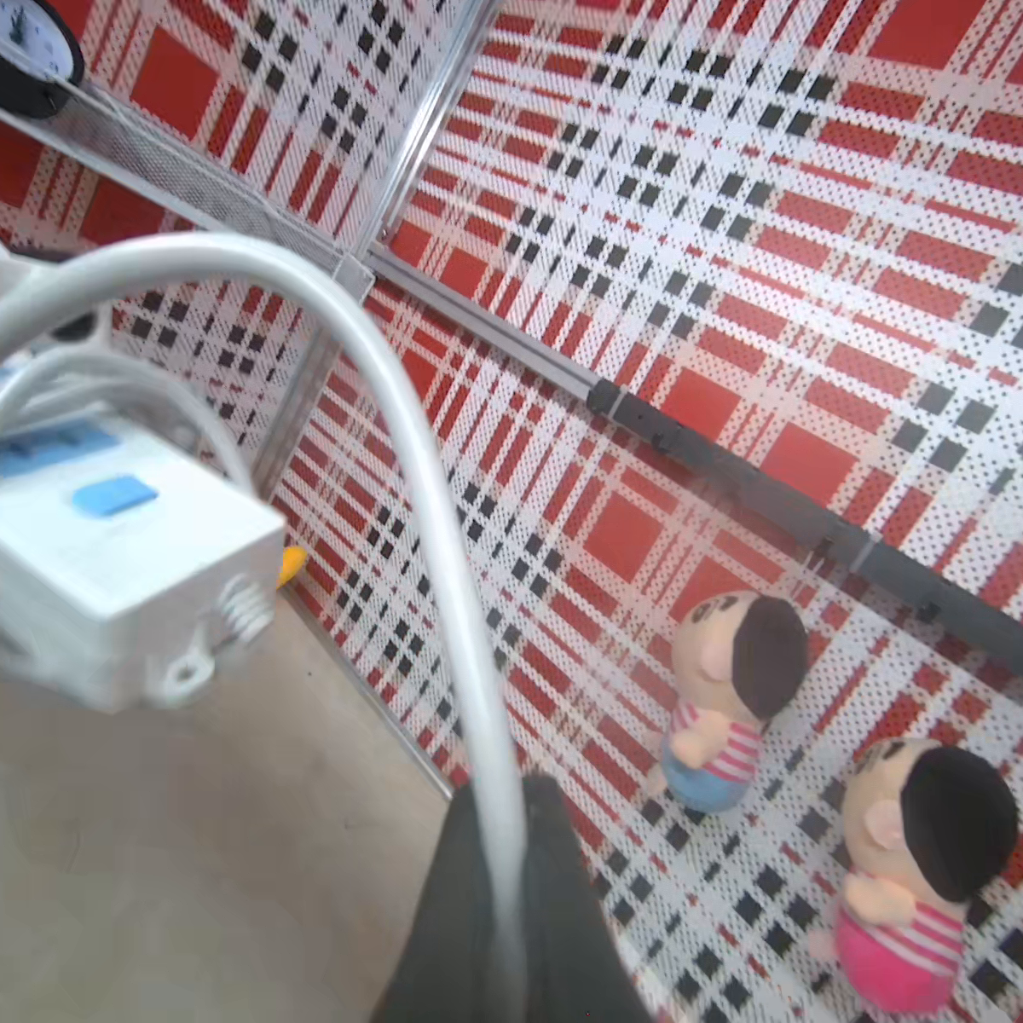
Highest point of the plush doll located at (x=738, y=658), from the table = 0.368 meters
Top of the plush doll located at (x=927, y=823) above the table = 0.360 meters
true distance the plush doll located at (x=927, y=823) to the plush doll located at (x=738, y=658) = 0.148 meters
